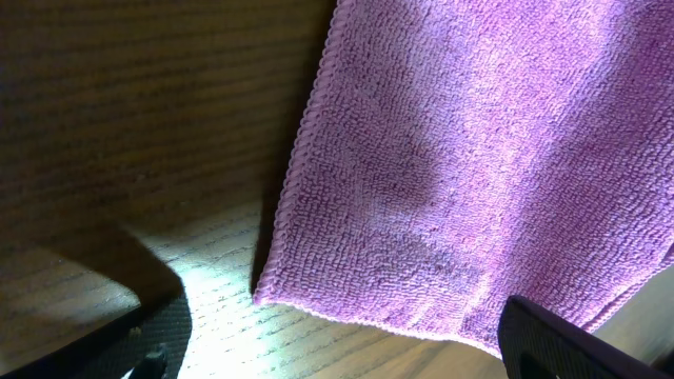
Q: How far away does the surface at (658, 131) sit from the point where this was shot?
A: The camera is 126 millimetres from the surface at (658, 131).
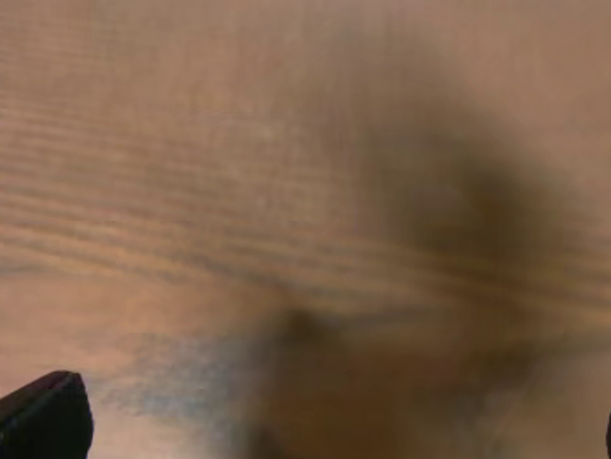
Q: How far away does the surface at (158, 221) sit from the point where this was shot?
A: The camera is 224 millimetres from the surface at (158, 221).
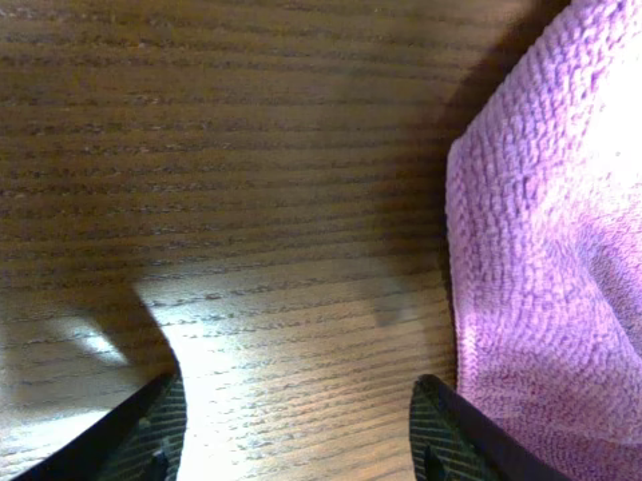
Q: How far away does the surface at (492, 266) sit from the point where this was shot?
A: The camera is 101 millimetres from the surface at (492, 266).
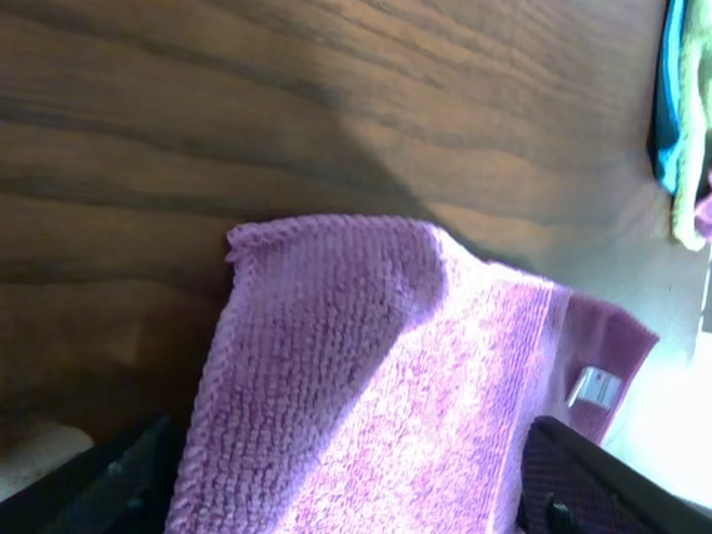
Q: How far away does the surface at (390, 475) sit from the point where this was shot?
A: The camera is 155 millimetres from the surface at (390, 475).
